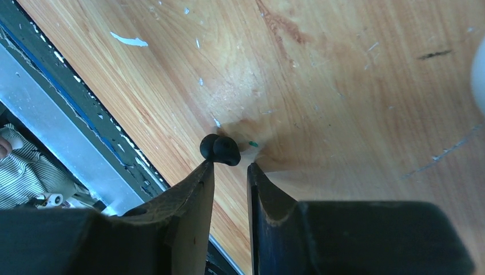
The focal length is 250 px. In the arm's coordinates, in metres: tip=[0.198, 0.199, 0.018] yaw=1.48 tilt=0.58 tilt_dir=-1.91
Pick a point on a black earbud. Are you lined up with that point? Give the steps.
Black earbud: pixel (219, 150)
Spot straight below the gripper: (231, 164)
Error right in the picture ≈ -0.006 m
Error up in the picture ≈ 0.011 m
Picture right, in the arm's axes = (cos(yaw), sin(yaw)) = (cos(1.48), sin(1.48)) = (0.091, 0.996)
Picture up, in the arm's axes = (-sin(yaw), cos(yaw)) = (-0.996, 0.091)
Move = error right · picture right + error up · picture up = -0.006 · (0.091, 0.996) + 0.011 · (-0.996, 0.091) = (-0.012, -0.005) m
Target = tip + move = (0.198, 0.199) + (-0.012, -0.005) = (0.186, 0.194) m
Distance to move = √((-0.012)² + (-0.005)²) = 0.013 m
Lined up (within 0.02 m)? 0.013 < 0.02, so yes
